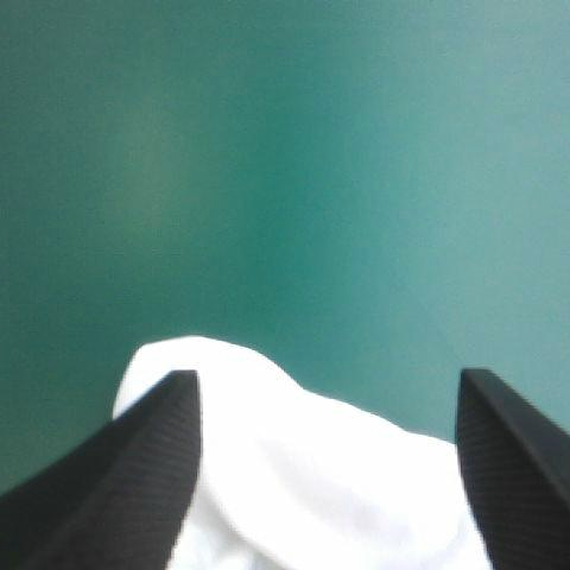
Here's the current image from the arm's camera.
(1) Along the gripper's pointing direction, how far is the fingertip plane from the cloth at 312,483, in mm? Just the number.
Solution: 87
